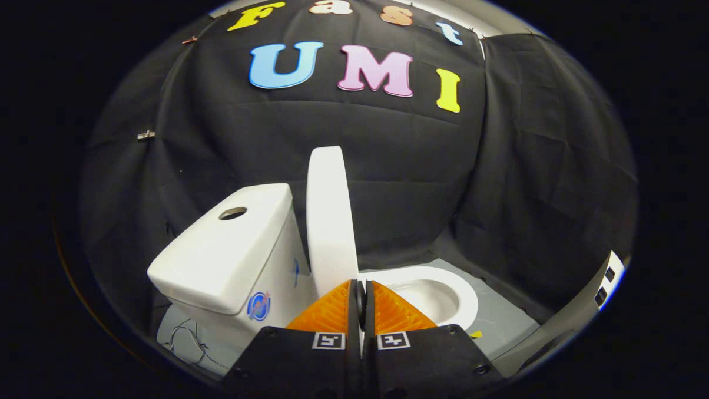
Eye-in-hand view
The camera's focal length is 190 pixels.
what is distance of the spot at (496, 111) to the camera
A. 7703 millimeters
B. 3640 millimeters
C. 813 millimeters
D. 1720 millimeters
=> C
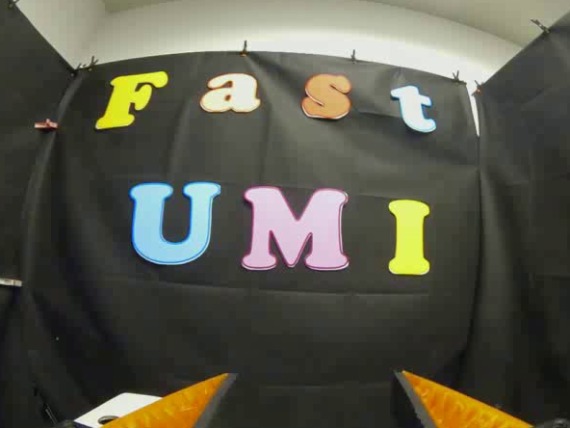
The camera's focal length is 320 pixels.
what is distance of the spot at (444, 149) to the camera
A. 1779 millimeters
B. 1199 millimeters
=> B
